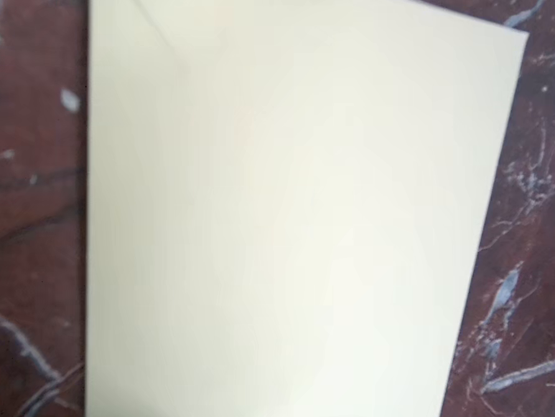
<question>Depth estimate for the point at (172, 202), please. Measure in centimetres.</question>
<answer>Approx. 7.8 centimetres</answer>
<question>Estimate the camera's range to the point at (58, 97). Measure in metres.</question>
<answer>Approx. 0.064 metres</answer>
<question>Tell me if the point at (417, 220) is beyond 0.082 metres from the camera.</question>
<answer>Yes</answer>
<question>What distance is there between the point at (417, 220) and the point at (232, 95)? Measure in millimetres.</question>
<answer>Approx. 61 millimetres</answer>
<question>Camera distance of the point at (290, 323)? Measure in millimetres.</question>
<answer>Approx. 99 millimetres</answer>
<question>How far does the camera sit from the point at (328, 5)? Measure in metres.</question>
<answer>Approx. 0.091 metres</answer>
